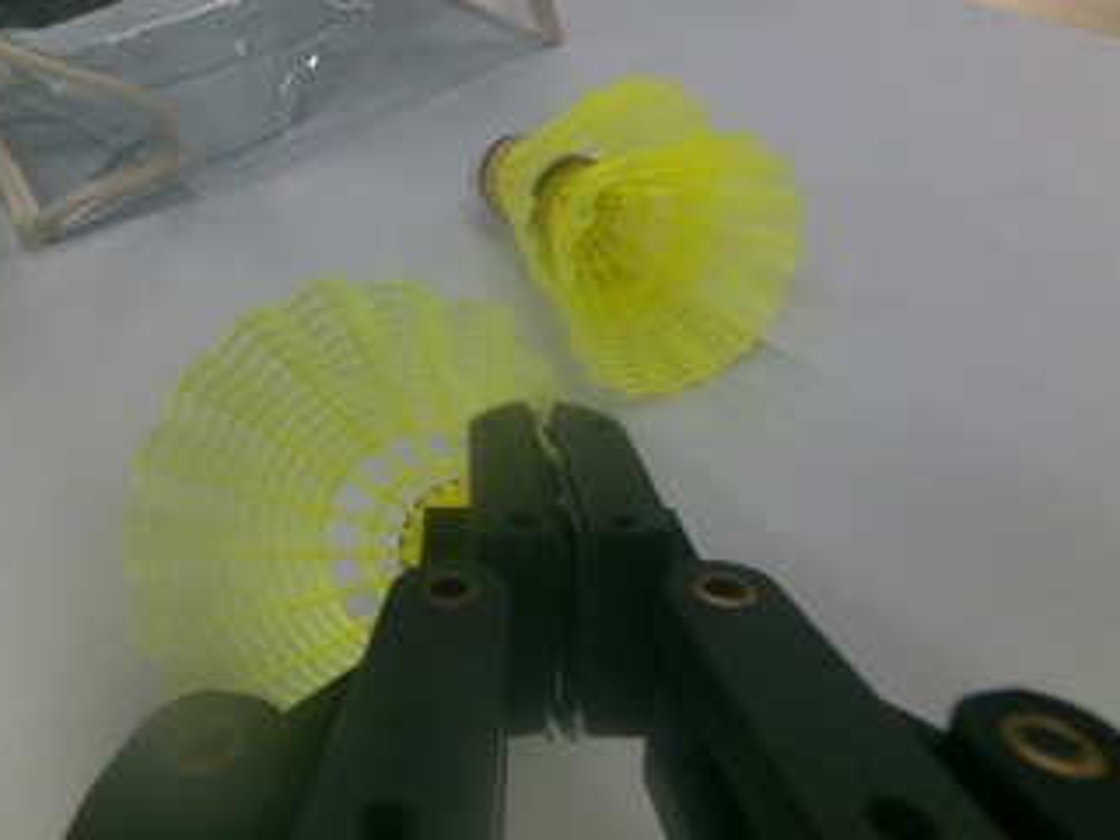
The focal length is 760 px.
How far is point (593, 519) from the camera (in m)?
0.082
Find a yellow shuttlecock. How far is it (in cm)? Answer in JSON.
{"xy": [649, 204], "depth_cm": 21.3}
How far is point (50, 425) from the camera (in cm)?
21.8
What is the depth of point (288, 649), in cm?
15.4
